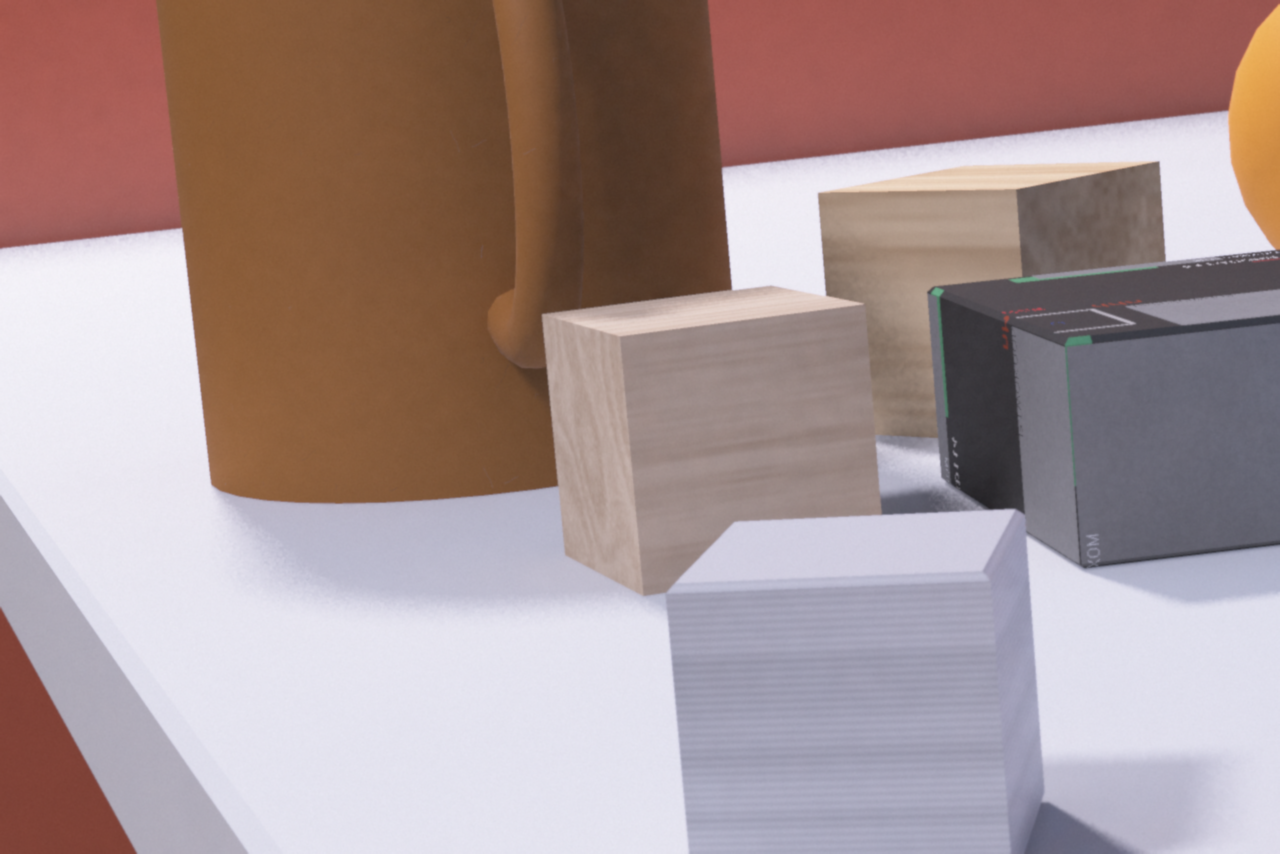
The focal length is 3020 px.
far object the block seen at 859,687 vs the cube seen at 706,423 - the cube
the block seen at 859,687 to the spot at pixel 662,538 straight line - 133 millimetres
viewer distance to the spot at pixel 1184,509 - 380 millimetres
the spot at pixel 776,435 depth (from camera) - 391 millimetres
